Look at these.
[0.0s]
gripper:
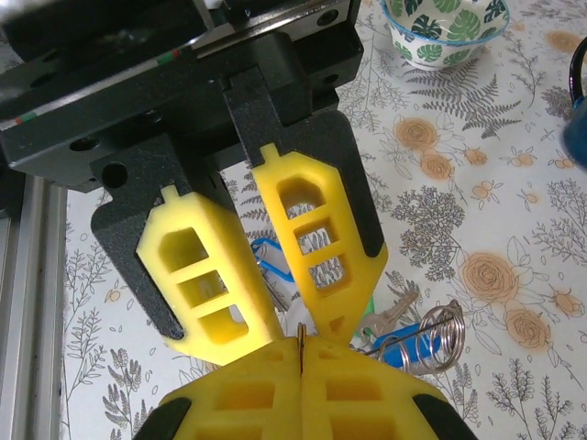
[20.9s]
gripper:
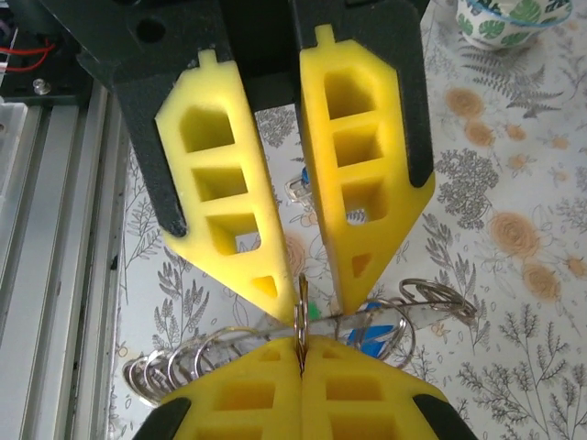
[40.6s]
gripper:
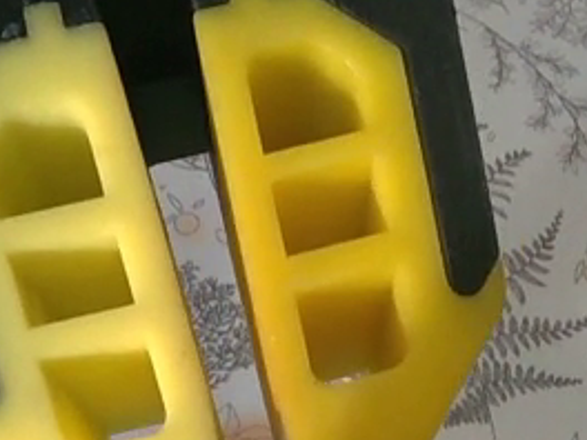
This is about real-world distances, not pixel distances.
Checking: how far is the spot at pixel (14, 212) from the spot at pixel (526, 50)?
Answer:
310mm
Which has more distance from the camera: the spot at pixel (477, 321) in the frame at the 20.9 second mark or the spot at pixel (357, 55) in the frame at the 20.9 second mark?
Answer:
the spot at pixel (477, 321) in the frame at the 20.9 second mark
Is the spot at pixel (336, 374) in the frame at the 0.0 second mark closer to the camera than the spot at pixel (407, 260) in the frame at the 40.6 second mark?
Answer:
yes
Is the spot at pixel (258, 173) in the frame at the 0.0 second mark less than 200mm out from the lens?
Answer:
yes
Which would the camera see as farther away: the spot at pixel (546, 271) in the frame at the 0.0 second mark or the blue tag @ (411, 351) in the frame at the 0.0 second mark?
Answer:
the spot at pixel (546, 271) in the frame at the 0.0 second mark
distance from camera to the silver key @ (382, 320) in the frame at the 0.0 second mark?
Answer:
252mm
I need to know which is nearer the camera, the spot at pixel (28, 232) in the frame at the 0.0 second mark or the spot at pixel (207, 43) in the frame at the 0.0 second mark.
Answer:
the spot at pixel (207, 43) in the frame at the 0.0 second mark
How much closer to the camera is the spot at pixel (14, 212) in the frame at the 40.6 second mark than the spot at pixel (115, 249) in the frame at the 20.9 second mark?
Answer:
170mm
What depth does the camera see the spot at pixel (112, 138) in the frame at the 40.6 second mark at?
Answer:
91mm
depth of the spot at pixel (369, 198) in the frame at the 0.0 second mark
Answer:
93mm
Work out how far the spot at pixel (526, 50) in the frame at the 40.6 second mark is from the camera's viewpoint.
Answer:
370mm
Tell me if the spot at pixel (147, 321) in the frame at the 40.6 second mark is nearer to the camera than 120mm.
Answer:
yes
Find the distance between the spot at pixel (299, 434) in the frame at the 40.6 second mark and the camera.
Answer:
90mm
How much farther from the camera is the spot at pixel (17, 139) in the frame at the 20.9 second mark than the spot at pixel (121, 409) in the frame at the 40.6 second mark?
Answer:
194mm
